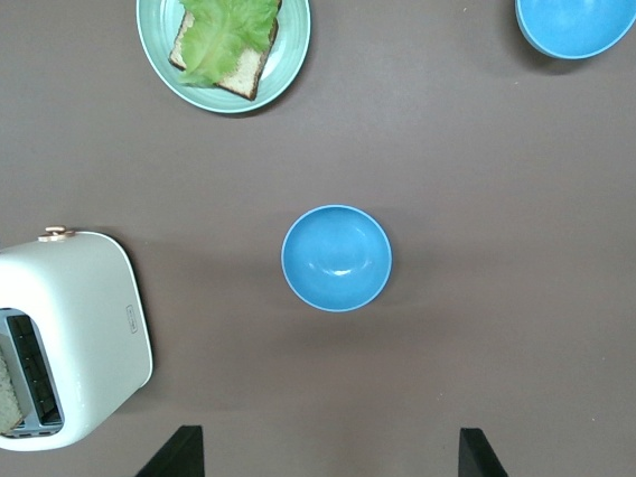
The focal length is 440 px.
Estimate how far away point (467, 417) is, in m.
0.633
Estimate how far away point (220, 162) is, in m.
0.548
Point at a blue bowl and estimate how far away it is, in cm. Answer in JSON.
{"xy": [336, 246], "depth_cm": 56.4}
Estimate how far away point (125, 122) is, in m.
0.537
